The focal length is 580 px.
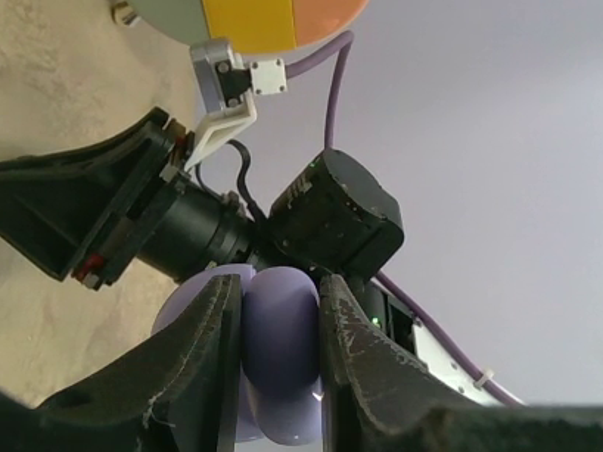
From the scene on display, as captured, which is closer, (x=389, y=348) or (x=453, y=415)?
(x=453, y=415)

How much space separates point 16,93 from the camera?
38.8cm

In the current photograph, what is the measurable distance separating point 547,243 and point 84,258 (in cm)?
71.4

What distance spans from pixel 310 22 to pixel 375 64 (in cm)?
35.3

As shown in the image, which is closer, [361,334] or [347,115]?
[361,334]

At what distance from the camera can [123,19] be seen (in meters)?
0.54

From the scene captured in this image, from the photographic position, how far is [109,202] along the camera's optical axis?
12.19 inches

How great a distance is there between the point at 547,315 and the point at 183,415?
862 millimetres

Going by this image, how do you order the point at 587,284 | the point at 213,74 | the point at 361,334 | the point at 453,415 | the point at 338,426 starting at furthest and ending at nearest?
the point at 587,284 > the point at 213,74 > the point at 361,334 > the point at 338,426 > the point at 453,415

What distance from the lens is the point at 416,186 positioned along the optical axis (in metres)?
0.85

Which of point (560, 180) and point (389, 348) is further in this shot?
point (560, 180)

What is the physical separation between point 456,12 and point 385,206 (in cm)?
63.2

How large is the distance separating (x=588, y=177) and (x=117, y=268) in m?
0.75

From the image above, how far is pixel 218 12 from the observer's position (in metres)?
0.51

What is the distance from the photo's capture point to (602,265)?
0.84m

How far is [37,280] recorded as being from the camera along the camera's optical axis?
42.3 centimetres

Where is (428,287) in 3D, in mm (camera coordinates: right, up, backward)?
(187, -90, -849)

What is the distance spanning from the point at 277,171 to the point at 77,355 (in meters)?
0.43

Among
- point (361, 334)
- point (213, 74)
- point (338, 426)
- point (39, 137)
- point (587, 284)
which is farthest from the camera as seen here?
point (587, 284)

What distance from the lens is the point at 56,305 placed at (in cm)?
45.4

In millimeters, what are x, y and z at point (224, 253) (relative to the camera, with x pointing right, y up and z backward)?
(-45, -16, -338)

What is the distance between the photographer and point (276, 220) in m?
0.34

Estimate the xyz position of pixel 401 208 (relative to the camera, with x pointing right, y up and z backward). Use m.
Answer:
(0.149, 0.027, -0.852)
